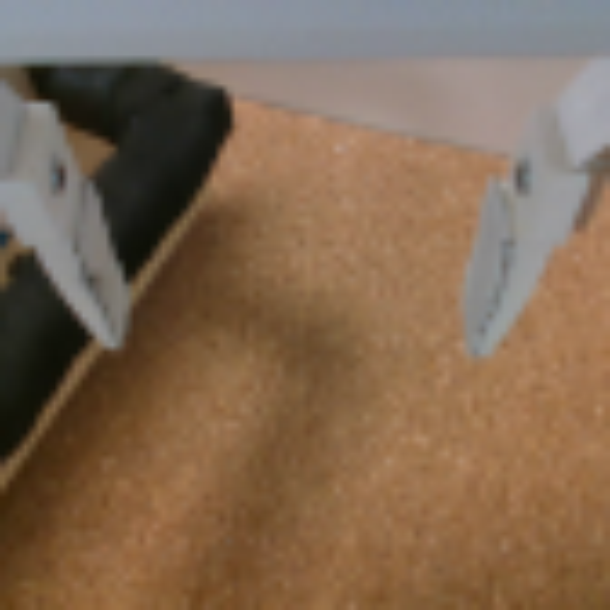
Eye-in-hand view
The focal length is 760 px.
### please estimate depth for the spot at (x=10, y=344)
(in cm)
21.1 centimeters

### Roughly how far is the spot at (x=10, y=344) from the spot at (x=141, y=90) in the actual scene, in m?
0.107 meters

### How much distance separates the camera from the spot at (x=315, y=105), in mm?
491 millimeters

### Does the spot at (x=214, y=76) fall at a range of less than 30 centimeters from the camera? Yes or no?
No

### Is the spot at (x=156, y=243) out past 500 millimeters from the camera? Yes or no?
No

